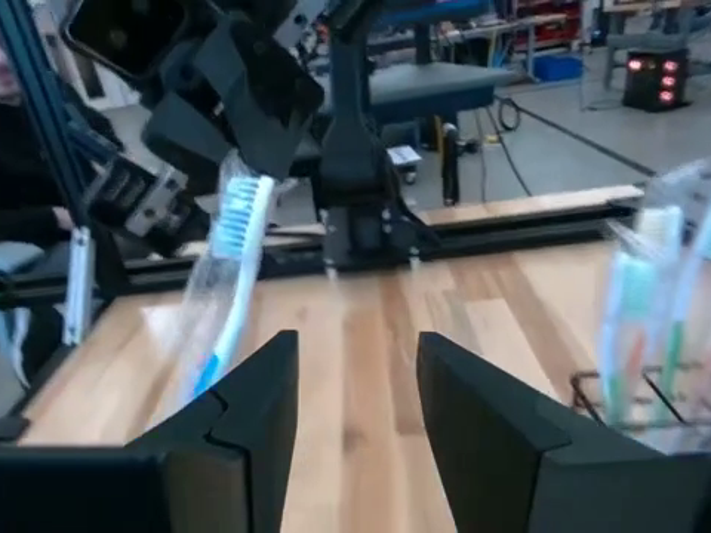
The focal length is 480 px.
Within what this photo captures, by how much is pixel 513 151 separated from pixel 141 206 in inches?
154.65

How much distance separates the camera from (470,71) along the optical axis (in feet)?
3.737

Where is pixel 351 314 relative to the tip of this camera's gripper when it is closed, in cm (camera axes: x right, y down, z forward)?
(-0.6, 3.5, 43.2)

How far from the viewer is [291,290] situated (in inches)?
23.87

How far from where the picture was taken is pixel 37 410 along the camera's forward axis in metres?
0.446

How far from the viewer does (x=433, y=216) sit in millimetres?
749

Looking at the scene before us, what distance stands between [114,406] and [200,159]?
13.29 inches

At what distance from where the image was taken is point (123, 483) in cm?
3.4

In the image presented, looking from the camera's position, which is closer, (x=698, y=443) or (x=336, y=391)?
(x=698, y=443)

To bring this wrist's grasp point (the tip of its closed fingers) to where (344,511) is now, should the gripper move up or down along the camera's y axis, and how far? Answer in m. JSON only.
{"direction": "down", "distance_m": 0.147}

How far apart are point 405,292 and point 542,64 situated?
558.9cm

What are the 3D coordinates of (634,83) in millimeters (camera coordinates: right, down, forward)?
(2355, -1552, 4282)

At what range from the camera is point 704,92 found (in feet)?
14.926

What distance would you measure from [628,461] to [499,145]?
4.204 metres

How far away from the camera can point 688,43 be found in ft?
13.351

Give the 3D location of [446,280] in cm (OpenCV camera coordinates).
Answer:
(10.7, 1.7, 58.5)

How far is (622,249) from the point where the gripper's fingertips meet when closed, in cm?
13.9

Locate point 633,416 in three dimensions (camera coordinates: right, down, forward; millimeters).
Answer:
(132, 72, 240)

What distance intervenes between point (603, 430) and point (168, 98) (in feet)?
0.667

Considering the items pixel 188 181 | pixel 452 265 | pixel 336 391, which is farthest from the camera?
pixel 452 265

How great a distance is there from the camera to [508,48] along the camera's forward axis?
5.281 m

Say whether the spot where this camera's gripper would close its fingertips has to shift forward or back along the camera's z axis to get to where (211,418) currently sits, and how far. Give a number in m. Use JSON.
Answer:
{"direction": "back", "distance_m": 0.045}

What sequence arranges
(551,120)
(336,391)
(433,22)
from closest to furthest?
(336,391)
(433,22)
(551,120)

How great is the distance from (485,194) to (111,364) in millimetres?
2837

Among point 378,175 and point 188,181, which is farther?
point 378,175

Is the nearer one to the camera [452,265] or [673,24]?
[452,265]

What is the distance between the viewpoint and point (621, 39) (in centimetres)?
488.4
